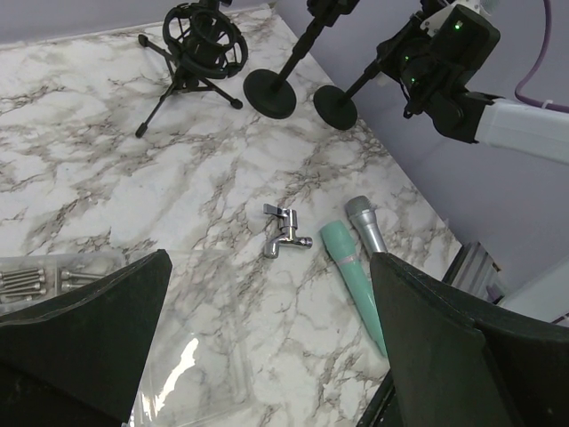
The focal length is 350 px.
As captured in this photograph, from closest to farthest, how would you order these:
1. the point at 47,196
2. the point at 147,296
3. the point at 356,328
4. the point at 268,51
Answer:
the point at 147,296, the point at 47,196, the point at 356,328, the point at 268,51

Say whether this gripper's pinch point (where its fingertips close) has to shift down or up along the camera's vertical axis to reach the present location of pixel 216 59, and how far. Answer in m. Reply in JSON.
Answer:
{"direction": "up", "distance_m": 0.196}

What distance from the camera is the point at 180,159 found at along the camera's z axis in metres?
0.526

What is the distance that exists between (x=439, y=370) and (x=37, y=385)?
0.293 ft

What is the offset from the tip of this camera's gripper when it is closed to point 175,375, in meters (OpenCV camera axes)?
(-0.124, 0.167, 0.257)

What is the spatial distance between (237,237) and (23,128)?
30.6 cm

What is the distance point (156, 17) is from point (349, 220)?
0.501 meters

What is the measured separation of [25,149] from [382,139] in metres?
0.701

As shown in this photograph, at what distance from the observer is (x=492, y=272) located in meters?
0.814

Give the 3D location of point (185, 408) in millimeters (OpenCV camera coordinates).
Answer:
(-117, 220, 397)

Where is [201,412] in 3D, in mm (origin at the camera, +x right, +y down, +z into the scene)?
(-100, 227, 404)

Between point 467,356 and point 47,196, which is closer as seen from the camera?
point 467,356

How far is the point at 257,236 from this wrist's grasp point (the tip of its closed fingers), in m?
0.391

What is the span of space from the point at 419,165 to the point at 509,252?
0.283 meters

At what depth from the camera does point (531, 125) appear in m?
0.415

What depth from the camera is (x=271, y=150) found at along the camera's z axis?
24.56 inches

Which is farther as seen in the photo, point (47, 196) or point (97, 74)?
point (97, 74)

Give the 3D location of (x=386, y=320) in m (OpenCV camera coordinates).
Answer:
(0.036, 0.037, 0.126)

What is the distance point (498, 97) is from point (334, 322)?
0.392m

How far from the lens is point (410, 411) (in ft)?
0.341

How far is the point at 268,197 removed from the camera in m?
0.578

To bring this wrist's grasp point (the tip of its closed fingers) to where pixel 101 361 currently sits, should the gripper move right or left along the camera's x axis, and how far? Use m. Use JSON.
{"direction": "left", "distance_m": 0.044}

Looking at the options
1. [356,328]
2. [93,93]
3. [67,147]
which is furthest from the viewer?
[356,328]

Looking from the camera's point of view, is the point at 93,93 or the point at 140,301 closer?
the point at 140,301

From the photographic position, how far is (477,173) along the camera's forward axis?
74.5 centimetres

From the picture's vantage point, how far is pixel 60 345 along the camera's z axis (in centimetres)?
7.8

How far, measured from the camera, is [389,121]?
2.649 ft
